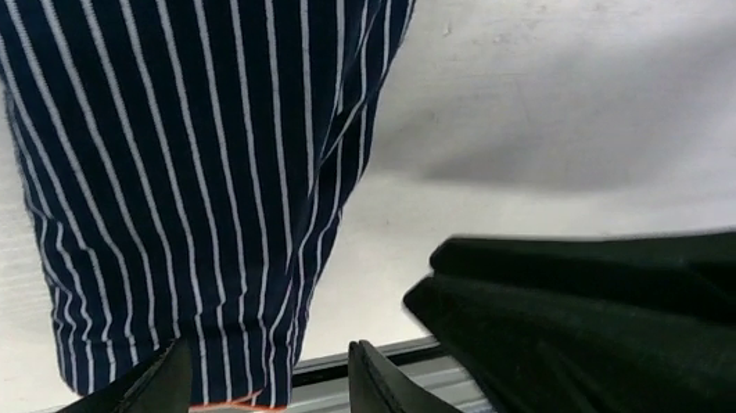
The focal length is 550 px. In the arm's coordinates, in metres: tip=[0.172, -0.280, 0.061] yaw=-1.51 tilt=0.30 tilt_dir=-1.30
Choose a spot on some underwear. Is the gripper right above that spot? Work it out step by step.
Underwear: pixel (209, 155)
Spot straight below the gripper: (254, 297)
Offset right in the picture: about -0.007 m
Offset up in the picture: about 0.048 m
Picture right, in the arm's axes = (cos(yaw), sin(yaw)) = (cos(-1.51), sin(-1.51)) = (0.061, -0.998)
Picture up, in the arm's axes = (-sin(yaw), cos(yaw)) = (0.998, 0.061)
Move = offset right * picture right + offset up * picture up = -0.007 * (0.061, -0.998) + 0.048 * (0.998, 0.061) = (0.047, 0.010) m
New position = tip + move = (0.172, -0.280) + (0.047, 0.010) = (0.219, -0.270) m
Distance to move = sqrt(0.047^2 + 0.010^2) = 0.048 m
Lined up (within 0.02 m)? 0.048 >= 0.02, so no
